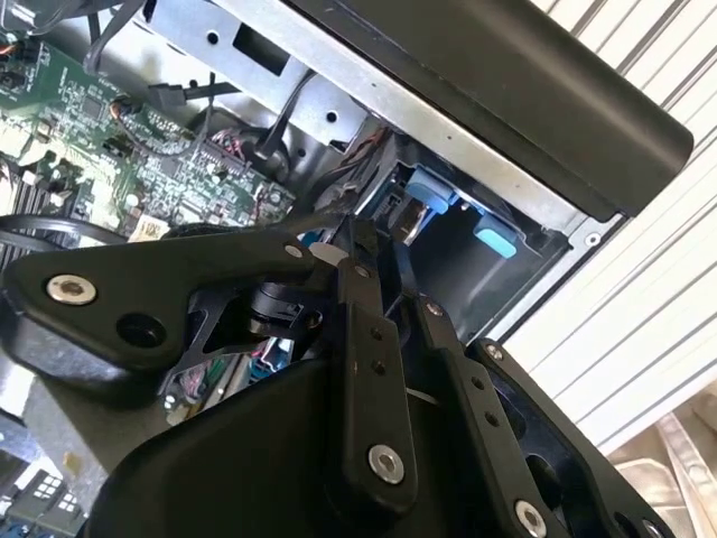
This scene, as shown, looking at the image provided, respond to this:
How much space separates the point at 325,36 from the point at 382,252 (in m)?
0.07

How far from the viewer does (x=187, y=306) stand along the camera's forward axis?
7.8 cm

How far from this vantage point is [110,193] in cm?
31.5

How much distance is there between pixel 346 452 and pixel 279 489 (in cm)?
1.0

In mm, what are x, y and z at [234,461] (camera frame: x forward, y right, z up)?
(61, -17, -27)

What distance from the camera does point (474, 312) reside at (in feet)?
0.67

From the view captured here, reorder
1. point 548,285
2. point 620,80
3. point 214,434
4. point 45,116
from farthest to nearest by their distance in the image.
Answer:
point 45,116 > point 548,285 > point 620,80 > point 214,434

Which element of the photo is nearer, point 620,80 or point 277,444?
point 277,444

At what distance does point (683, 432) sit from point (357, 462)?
644 mm

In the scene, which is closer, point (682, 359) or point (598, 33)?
point (598, 33)

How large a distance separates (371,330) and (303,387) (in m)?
0.02

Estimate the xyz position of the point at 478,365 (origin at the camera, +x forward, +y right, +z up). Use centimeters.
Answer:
(9.8, 2.7, -2.2)

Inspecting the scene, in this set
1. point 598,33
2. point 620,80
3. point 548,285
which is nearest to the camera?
point 620,80

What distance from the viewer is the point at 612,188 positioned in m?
0.14

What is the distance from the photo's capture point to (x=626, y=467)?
0.57 m

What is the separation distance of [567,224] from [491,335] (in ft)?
0.17

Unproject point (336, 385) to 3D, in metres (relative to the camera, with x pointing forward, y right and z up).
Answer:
(0.078, -0.004, -0.020)

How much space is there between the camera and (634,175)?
0.456 ft

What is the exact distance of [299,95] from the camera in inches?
7.93

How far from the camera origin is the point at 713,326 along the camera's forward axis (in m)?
0.35

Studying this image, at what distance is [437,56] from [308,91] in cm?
8.8

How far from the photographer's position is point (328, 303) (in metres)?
0.11

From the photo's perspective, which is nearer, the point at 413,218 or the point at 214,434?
the point at 214,434
